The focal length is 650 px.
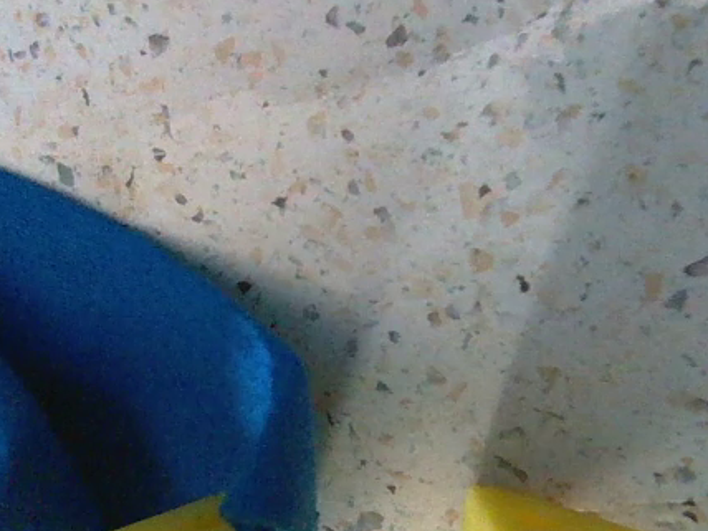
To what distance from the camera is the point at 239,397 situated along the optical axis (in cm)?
9.4

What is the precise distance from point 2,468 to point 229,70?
6.3 centimetres

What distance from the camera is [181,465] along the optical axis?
10.1cm

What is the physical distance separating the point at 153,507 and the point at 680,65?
0.10 metres

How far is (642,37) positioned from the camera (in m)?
0.07

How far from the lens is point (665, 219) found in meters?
0.07

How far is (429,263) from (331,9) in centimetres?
3.5

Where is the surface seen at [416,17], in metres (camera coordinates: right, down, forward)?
(0.008, -0.030, 0.080)

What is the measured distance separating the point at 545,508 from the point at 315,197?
0.05 m

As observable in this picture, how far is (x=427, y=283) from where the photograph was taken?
0.09 metres

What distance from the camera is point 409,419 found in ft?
0.30

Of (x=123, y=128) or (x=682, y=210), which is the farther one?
(x=123, y=128)

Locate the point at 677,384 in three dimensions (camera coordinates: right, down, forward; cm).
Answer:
(3.9, 1.4, 7.8)

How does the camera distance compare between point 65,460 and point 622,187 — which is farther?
point 65,460

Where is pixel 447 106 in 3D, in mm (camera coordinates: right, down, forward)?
(12, -20, 81)

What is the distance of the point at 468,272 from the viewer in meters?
0.08

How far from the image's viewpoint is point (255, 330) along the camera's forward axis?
0.10 metres

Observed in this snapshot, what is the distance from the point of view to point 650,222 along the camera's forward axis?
2.94 inches

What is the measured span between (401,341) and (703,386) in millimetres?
38
